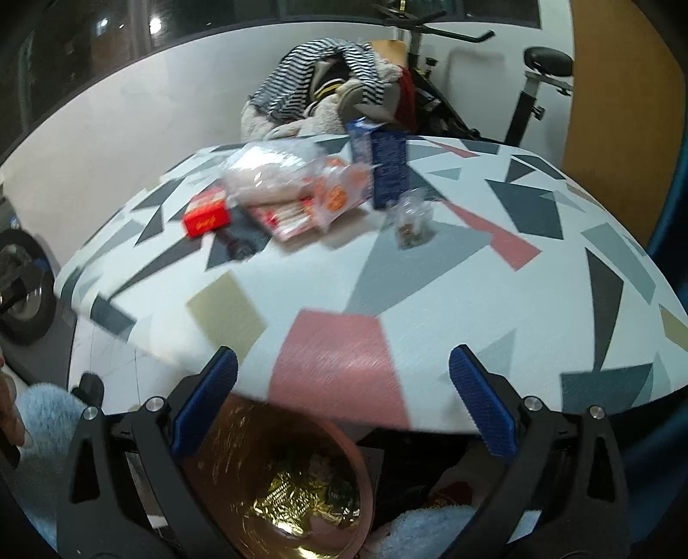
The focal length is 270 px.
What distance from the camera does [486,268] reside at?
0.626 ft

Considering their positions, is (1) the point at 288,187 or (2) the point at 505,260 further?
(1) the point at 288,187

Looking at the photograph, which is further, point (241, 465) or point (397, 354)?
point (241, 465)

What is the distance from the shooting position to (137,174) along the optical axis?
84.0cm

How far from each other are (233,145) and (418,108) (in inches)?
31.48

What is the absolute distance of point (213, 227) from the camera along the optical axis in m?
0.274

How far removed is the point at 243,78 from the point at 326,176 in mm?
1120

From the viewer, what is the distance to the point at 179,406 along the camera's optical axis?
0.065m

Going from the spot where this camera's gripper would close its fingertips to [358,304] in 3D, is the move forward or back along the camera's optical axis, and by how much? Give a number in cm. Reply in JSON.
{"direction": "forward", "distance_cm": 5.1}

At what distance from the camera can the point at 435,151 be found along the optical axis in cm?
42.4

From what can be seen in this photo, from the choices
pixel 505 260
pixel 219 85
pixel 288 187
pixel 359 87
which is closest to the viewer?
pixel 505 260

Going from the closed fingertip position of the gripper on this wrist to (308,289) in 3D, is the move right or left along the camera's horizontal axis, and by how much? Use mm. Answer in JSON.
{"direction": "left", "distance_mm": 27}

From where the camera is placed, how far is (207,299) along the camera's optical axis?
0.647 ft

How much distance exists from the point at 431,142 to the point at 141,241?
1.796 ft

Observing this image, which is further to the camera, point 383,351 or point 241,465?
point 241,465

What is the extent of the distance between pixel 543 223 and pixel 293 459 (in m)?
0.545

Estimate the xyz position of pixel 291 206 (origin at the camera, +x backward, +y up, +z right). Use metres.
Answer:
(-0.251, 0.068, -0.052)

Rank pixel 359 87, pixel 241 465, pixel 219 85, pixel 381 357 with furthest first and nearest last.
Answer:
pixel 219 85 > pixel 359 87 > pixel 241 465 > pixel 381 357

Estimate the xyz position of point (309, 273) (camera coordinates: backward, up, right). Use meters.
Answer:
(-0.209, 0.002, -0.027)

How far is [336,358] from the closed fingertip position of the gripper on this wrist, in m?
0.027

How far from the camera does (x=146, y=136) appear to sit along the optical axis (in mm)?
777

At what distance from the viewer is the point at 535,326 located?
0.476ft

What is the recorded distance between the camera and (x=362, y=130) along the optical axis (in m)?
0.234

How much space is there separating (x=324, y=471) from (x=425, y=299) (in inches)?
16.06

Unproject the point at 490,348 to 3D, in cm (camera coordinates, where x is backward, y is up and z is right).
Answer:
(-14.1, -4.5, 9.0)

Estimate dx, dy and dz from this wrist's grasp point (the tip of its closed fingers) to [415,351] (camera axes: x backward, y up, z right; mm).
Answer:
(-19, -9, 41)

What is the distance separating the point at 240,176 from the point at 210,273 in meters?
0.104
